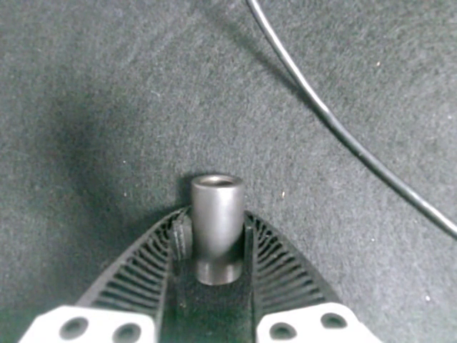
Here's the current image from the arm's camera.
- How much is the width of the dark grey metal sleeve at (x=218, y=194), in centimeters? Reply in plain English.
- The span of the dark grey metal sleeve at (x=218, y=194) from edge to edge is 2 cm.
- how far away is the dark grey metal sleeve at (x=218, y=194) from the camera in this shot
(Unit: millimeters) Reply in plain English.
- Measured from the camera, the dark grey metal sleeve at (x=218, y=194) is 109 mm away.
